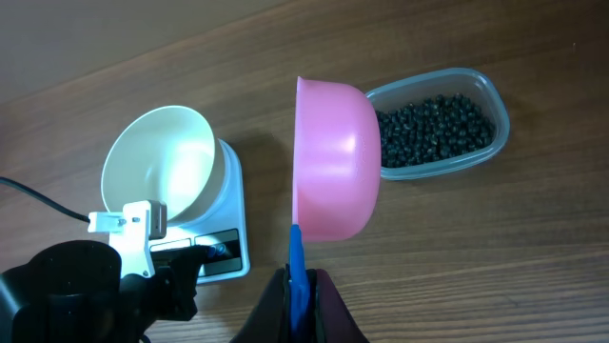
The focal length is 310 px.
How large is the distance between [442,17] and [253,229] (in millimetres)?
426

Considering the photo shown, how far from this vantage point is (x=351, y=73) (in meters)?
0.48

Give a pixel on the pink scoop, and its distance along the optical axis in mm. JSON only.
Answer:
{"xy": [332, 163], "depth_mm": 111}

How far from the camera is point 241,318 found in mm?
394

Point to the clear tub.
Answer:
(490, 95)

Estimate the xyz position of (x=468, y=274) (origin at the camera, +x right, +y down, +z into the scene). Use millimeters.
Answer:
(187, 116, 343)

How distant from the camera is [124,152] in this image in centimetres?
42.5

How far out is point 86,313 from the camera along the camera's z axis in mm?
213

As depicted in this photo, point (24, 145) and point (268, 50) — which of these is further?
point (24, 145)

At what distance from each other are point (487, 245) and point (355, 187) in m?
0.31

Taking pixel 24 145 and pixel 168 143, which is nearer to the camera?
pixel 168 143

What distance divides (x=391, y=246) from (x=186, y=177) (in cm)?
29.8

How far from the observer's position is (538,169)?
361mm

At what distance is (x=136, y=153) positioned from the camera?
1.431 feet

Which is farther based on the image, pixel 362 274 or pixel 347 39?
pixel 347 39

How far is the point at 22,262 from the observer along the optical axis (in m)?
0.53

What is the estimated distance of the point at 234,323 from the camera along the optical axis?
1.292 feet

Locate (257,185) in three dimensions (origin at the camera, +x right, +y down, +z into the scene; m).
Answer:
(-0.065, 0.021, 0.455)

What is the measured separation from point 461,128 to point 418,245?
14.5 cm
